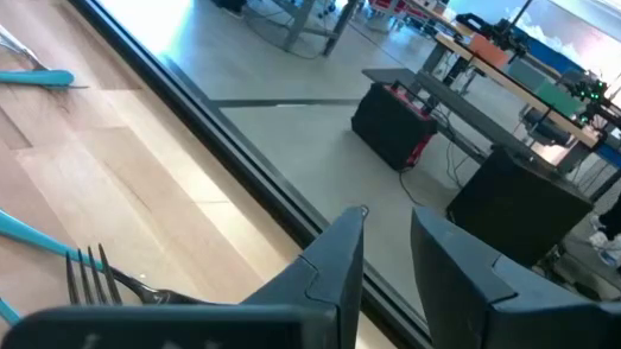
<question>Estimate the left/right move needed to align the gripper with the handle @ (48,78). Measure in meters. Tell me briefly.</question>
<answer>Approximately 0.273 m to the left.</answer>
<question>Is the handle @ (48,78) beyond where the jaws end up after a 0.4 m advance along their pointing direction?</question>
<answer>No</answer>
<question>In the gripper frame, how far must I translate up or down so I'm aligned with the handle @ (48,78) (meters)? Tell me briefly.</question>
<answer>It's 0.006 m up.</answer>
